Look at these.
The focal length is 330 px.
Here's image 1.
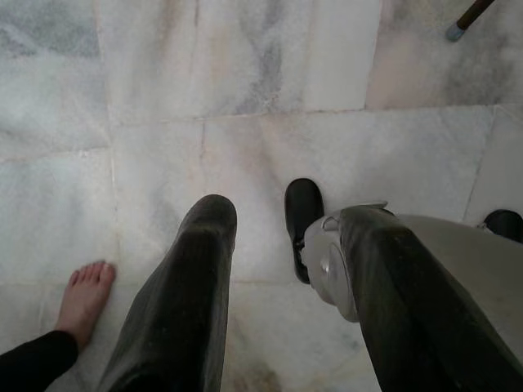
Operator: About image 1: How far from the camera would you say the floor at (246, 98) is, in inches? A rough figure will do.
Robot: 24 in.
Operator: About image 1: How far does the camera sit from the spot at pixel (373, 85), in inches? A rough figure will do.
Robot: 24 in.
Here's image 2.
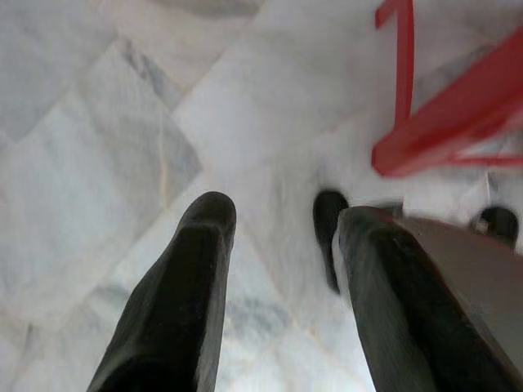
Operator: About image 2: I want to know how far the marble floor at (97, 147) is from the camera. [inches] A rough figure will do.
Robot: 25 in.
